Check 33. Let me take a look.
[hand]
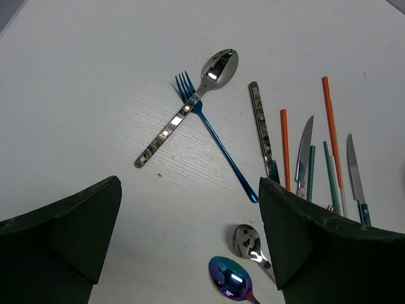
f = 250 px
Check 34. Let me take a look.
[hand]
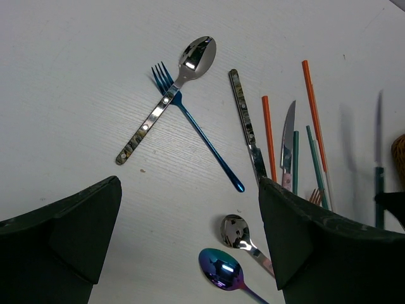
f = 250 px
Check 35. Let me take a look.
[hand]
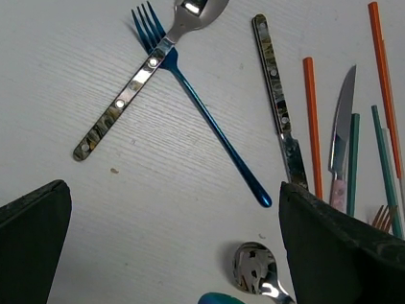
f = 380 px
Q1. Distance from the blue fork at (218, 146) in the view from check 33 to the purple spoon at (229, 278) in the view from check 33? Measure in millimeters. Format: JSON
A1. {"estimate_mm": 183}

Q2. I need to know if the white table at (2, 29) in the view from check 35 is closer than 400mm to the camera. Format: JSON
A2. {"estimate": true}

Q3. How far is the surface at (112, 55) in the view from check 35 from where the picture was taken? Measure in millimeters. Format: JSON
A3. {"estimate_mm": 322}

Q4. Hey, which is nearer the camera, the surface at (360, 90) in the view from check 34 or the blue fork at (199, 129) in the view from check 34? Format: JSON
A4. {"estimate": "blue fork at (199, 129) in the view from check 34"}

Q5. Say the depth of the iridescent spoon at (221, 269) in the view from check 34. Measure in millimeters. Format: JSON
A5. {"estimate_mm": 335}

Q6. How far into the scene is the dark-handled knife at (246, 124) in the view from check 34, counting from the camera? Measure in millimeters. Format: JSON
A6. {"estimate_mm": 371}

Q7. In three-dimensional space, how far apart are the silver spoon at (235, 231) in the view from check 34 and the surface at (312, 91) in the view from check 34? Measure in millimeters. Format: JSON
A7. {"estimate_mm": 265}

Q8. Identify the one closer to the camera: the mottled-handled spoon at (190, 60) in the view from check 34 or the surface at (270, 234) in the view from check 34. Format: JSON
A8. {"estimate": "surface at (270, 234) in the view from check 34"}

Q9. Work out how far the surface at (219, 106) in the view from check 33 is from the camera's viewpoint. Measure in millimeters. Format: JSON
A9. {"estimate_mm": 369}

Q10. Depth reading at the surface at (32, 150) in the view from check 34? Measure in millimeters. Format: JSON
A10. {"estimate_mm": 293}

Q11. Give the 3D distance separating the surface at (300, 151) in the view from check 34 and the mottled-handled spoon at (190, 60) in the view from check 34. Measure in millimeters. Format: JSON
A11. {"estimate_mm": 225}

